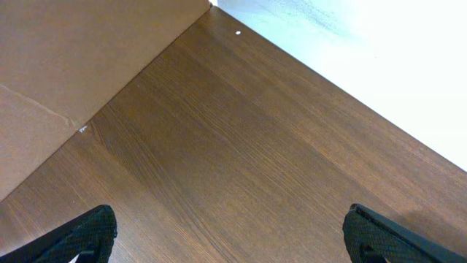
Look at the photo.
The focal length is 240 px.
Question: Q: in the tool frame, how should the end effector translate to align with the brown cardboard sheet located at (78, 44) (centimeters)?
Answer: left by 26.1 centimeters / up by 3.1 centimeters

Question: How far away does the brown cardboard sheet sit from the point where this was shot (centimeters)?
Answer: 39.2 centimeters

